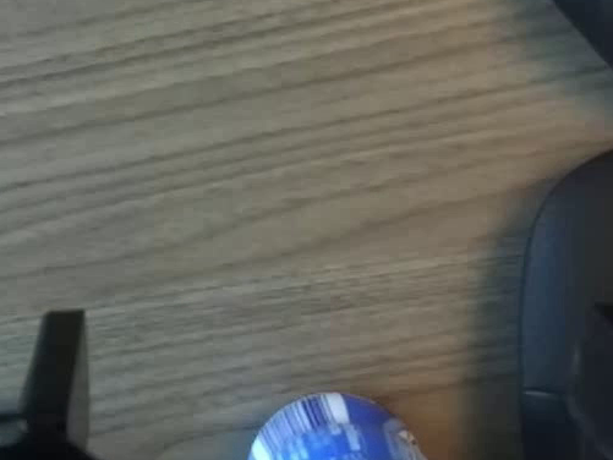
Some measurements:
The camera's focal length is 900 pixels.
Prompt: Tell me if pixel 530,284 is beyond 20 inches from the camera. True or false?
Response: False

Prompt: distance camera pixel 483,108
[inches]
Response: About 11.1 inches

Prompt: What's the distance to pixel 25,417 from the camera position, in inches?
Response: About 4.4 inches

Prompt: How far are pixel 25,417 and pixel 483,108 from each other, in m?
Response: About 0.201 meters

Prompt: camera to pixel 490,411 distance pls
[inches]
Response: About 11.9 inches

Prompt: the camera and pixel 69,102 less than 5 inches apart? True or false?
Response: False

